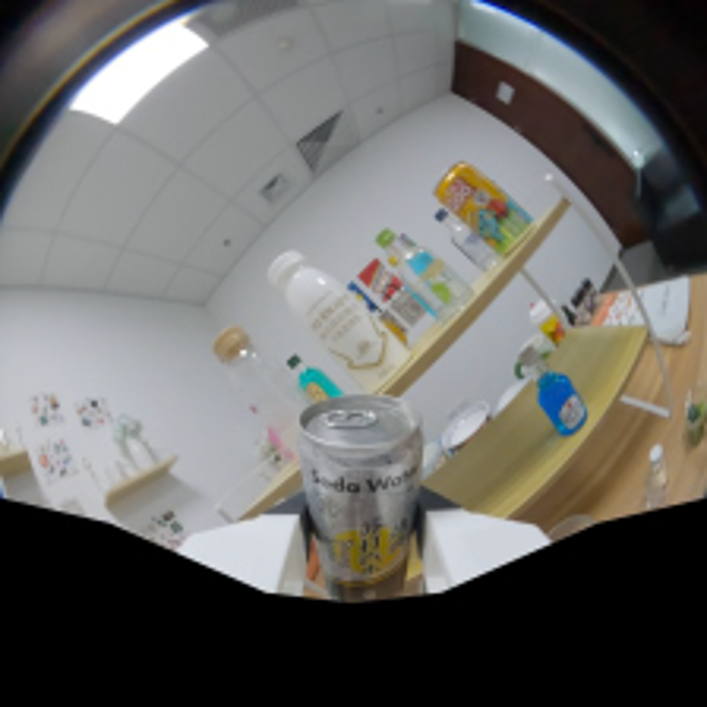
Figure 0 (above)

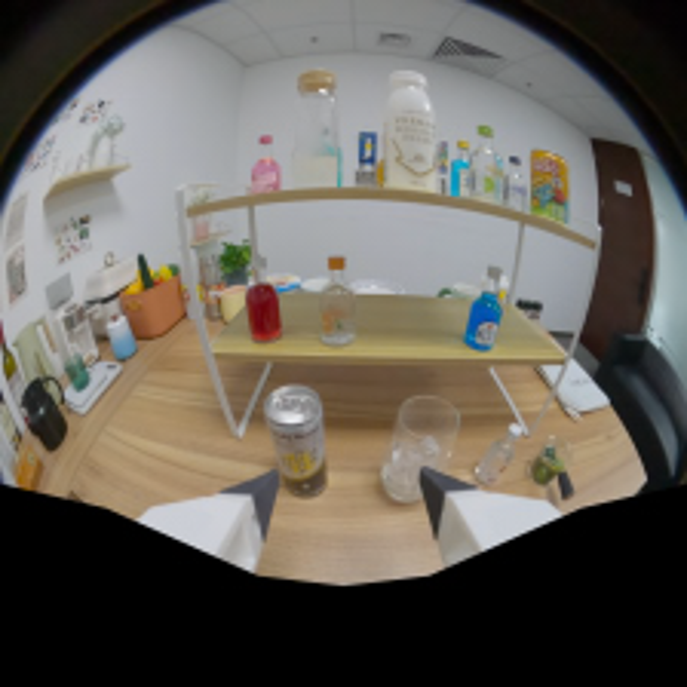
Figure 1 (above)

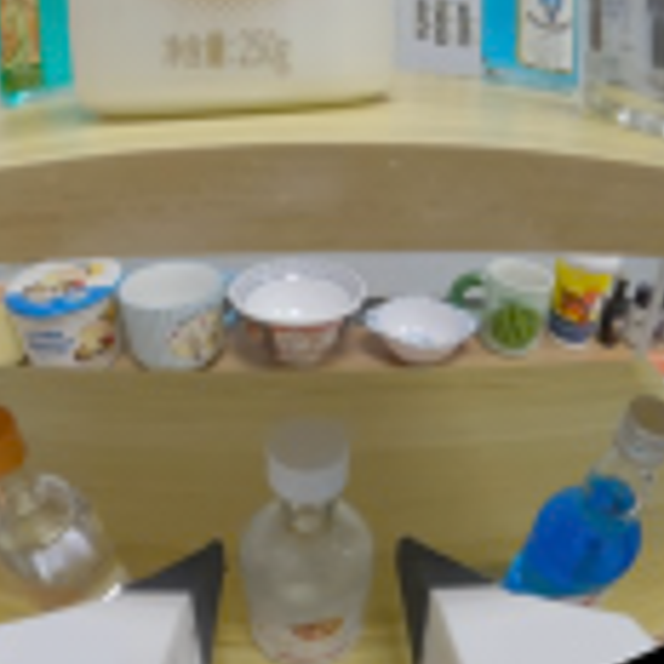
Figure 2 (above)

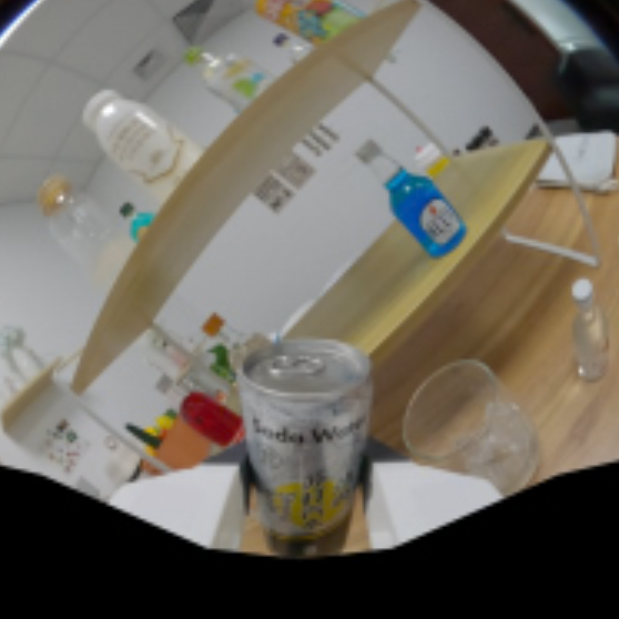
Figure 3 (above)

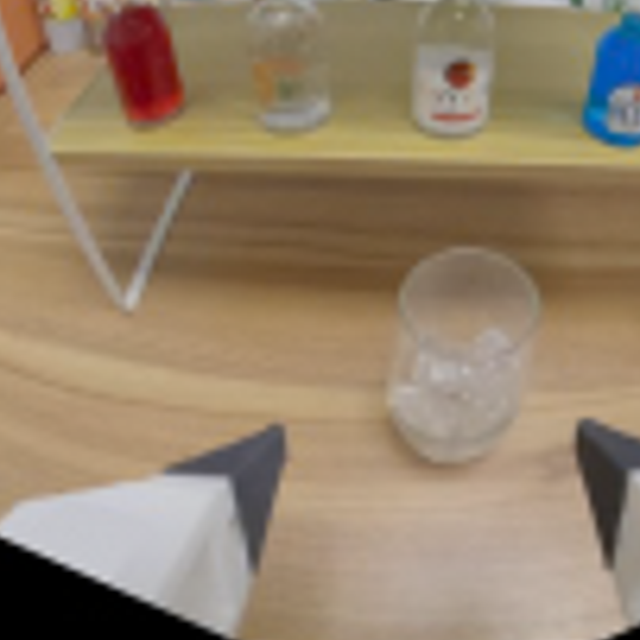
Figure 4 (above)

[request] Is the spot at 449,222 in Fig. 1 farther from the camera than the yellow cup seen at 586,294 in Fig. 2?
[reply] Yep.
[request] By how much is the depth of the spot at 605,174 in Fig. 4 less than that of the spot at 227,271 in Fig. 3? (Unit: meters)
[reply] 1.78 meters.
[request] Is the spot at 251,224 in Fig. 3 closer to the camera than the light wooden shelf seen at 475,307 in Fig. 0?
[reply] Nope.
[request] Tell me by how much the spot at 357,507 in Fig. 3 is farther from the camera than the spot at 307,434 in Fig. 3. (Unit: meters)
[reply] Approximately 0.19 meters.
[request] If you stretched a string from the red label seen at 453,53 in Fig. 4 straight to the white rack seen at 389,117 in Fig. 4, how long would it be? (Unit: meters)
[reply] Approximately 0.06 meters.
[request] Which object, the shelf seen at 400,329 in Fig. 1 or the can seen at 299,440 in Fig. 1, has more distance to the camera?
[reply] The shelf.
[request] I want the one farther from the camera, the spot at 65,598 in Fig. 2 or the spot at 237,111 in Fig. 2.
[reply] The spot at 65,598 in Fig. 2.
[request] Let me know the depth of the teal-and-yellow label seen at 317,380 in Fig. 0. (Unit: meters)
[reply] Approximately 0.35 meters.
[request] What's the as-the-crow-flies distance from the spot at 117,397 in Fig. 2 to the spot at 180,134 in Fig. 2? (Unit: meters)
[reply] Approximately 0.25 meters.
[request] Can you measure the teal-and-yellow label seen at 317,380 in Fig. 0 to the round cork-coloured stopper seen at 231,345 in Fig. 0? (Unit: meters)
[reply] Approximately 0.13 meters.
